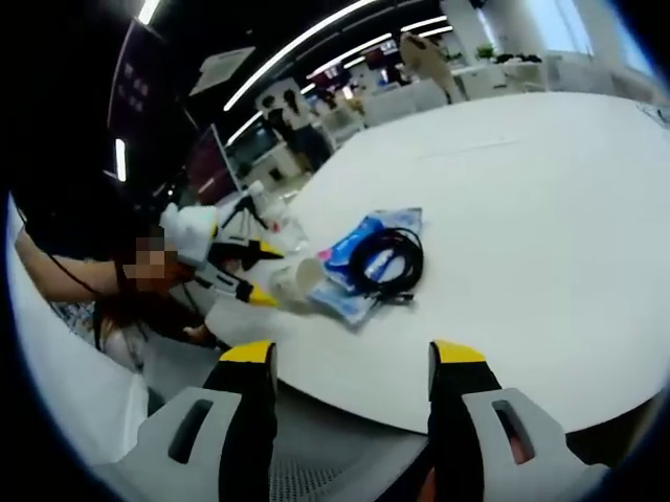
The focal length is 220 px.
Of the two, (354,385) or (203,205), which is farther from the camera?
(203,205)

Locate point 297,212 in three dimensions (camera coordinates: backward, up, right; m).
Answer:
(-0.669, 0.102, -0.143)

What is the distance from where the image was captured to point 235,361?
77 mm

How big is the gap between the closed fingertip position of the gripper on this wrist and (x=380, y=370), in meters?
0.119

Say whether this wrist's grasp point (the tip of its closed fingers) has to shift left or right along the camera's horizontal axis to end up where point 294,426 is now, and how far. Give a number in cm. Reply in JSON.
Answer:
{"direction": "left", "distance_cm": 7.1}

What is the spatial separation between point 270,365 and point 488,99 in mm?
1147

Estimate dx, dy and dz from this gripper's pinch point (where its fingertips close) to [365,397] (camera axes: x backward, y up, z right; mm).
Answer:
(-66, -105, 11)

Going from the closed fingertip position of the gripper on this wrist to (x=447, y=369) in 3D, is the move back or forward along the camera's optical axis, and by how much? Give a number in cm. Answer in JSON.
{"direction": "back", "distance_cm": 5.5}

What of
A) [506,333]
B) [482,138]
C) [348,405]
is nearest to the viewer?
[506,333]

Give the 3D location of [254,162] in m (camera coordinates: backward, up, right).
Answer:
(-4.255, 1.784, -1.913)

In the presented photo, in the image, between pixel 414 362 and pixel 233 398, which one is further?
pixel 414 362

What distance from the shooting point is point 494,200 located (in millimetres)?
297

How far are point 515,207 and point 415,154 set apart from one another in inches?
14.56

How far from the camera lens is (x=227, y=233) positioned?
0.311 meters

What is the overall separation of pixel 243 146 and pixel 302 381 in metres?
4.945

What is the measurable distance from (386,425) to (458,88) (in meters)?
3.089

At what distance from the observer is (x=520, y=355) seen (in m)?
0.141

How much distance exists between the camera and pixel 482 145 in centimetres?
43.2

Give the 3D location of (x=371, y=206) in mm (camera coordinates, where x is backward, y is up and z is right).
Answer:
(-475, 85, 58)

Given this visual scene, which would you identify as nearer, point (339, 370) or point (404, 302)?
point (339, 370)

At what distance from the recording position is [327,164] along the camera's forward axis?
94.1 cm

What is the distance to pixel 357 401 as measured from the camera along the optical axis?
19.5cm

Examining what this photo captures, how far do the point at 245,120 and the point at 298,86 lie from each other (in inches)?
56.50

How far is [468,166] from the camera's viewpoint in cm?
39.9

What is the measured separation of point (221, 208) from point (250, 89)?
14.683 feet

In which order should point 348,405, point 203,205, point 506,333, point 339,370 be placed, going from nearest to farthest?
point 506,333, point 348,405, point 339,370, point 203,205

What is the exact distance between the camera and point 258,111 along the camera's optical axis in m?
3.758
